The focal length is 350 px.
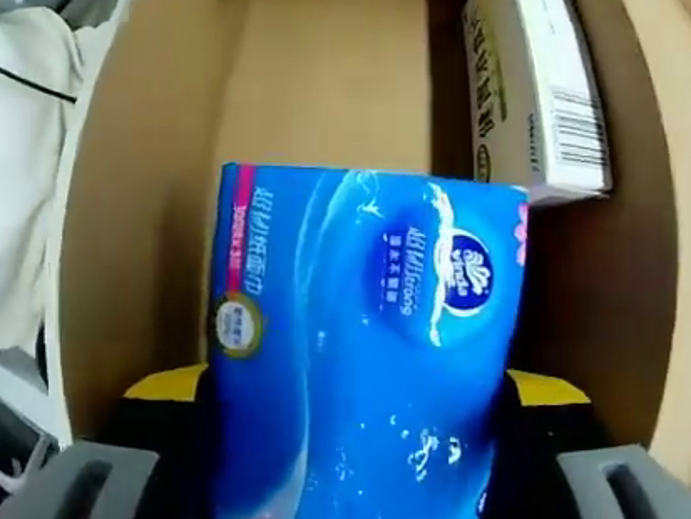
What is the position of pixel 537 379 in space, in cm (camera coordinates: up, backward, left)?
(-3.8, -9.1, -5.8)

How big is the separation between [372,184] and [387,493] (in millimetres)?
89

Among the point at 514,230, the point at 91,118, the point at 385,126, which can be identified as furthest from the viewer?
the point at 385,126

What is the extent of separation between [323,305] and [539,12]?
0.12 m

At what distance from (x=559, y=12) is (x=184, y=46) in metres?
0.14

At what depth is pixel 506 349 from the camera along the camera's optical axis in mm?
93

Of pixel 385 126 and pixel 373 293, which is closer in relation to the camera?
pixel 373 293

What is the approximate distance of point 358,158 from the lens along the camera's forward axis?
153 mm

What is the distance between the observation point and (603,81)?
0.280 ft

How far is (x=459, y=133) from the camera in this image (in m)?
0.16

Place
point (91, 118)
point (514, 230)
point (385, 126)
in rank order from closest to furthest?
point (91, 118)
point (514, 230)
point (385, 126)

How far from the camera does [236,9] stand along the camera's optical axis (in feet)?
0.44

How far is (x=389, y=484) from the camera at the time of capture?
0.09 m

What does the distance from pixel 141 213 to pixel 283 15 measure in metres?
0.13

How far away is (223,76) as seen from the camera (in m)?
0.14

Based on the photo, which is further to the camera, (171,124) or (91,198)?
(171,124)

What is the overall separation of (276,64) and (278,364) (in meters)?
0.14

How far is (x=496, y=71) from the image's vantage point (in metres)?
0.12

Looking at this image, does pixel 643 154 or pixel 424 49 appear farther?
pixel 424 49

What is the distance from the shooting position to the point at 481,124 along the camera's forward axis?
5.58 inches

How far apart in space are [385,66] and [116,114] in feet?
0.42

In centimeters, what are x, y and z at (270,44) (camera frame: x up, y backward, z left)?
(10.8, -15.2, 3.9)

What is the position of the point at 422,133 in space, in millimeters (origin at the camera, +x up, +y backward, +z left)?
(58, -155, -36)
